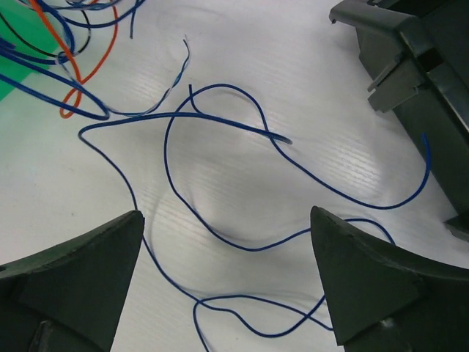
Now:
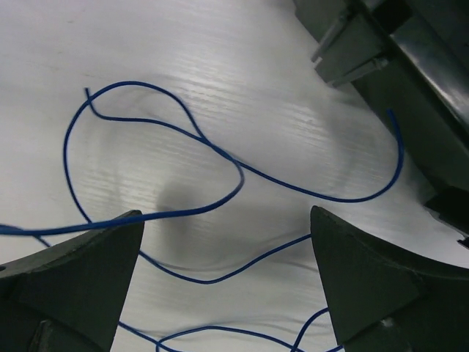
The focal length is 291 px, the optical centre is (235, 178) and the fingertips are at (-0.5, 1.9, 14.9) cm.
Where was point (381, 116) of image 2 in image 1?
[417, 143]
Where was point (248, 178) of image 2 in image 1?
[299, 176]
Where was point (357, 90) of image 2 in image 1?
[400, 121]
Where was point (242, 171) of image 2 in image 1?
[295, 170]
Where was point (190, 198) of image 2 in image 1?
[248, 182]
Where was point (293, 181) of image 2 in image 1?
[336, 186]
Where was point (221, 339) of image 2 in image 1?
[252, 306]
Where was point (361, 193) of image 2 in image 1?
[391, 203]
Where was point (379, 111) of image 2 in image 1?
[416, 137]
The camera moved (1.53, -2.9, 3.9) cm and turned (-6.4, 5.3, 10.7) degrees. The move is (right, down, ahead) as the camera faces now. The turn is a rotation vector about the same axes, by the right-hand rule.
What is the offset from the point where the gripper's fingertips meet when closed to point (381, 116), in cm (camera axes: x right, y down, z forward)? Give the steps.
Match in image 1: (417, 143)
Lens distortion: small
Corrected for the turn = (417, 143) rotated by (6.4, -5.3, -10.7) degrees = (373, 82)
Parallax in y = 82 - 116 = -34 px
Pixels from centre = 82 - 178 = -96 px
Depth = (focal length × move down - pixels from centre × move ahead) / parallax = (291 × (-2.9) - (-96) × 3.9) / (-34) = (-843.9 - (-374.4)) / (-34) = -469.5 / (-34) = 13.8 cm
Right of the camera = (x - centre x) × depth / focal length = (381 - 235) × 13.8 / 291 = 6.9 cm
Down from the camera = (y - centre y) × depth / focal length = (116 - 178) × 13.8 / 291 = -2.9 cm
From the fingertips = (right, down, depth) - fingertips = (6.9, -2.9, 13.8) - (-0.5, 1.9, 14.9) = (7.4, -4.8, -1.1) cm
Between the fingers? no
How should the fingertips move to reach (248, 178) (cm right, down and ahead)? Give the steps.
Match in image 1: (299, 176)
Lens distortion: small
Corrected for the turn = (299, 176) rotated by (6.4, -5.3, -10.7) degrees = (267, 134)
Parallax in y = 134 - 178 = -44 px
Pixels from centre = 134 - 178 = -44 px
Depth = (focal length × move down - pixels from centre × move ahead) / parallax = (291 × (-2.9) - (-44) × 3.9) / (-44) = (-843.9 - (-171.6)) / (-44) = -672.3 / (-44) = 15.3 cm
Right of the camera = (x - centre x) × depth / focal length = (248 - 235) × 15.3 / 291 = 0.7 cm
Down from the camera = (y - centre y) × depth / focal length = (178 - 178) × 15.3 / 291 = 0.0 cm
From the fingertips = (right, down, depth) - fingertips = (0.7, 0.0, 15.3) - (-0.5, 1.9, 14.9) = (1.2, -1.9, 0.4) cm
Between the fingers? no
